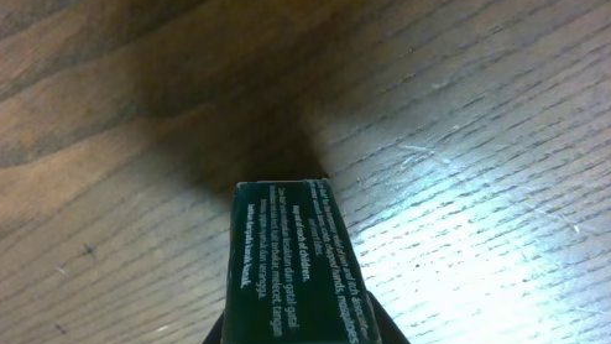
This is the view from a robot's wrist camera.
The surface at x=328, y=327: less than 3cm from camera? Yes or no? no
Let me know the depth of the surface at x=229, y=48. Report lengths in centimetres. It's 10cm away.
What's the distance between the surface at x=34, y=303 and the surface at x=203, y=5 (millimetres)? Roughly 115mm.
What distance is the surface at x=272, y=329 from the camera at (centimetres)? It's roughly 6cm from the lens.
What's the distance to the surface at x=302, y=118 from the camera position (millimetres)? Somewhere near 102mm.
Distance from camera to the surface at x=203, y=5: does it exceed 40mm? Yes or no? yes
